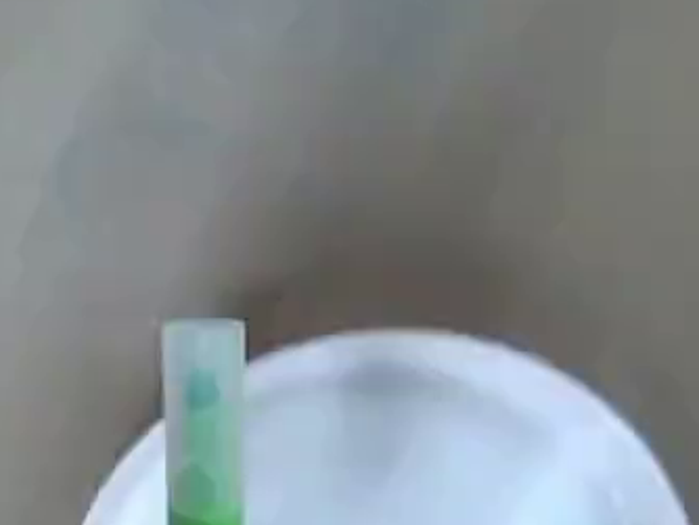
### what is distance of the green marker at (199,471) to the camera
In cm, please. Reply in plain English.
Along the camera's viewing axis, the green marker at (199,471) is 12.6 cm out.

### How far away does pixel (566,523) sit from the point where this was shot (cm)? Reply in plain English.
Looking through the camera, pixel (566,523) is about 24.2 cm away.

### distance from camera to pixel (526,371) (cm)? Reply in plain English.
Pixel (526,371) has a depth from the camera of 22.7 cm.

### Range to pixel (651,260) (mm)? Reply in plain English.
The camera is separated from pixel (651,260) by 246 mm.

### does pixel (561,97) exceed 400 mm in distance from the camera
Nope

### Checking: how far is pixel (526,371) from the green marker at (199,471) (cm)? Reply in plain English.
The segment joining pixel (526,371) and the green marker at (199,471) has a length of 12.4 cm.

